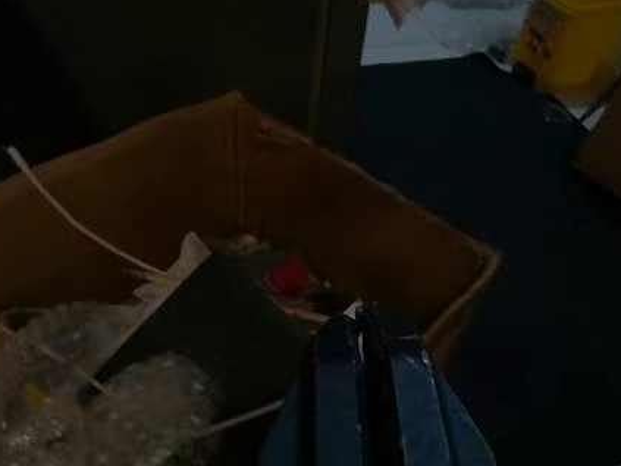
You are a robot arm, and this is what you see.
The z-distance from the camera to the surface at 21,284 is 45 cm.
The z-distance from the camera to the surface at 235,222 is 61 cm.
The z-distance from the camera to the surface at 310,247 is 56 cm.
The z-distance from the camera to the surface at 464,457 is 7 cm.
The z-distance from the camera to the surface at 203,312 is 36 cm.
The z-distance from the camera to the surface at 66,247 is 47 cm.
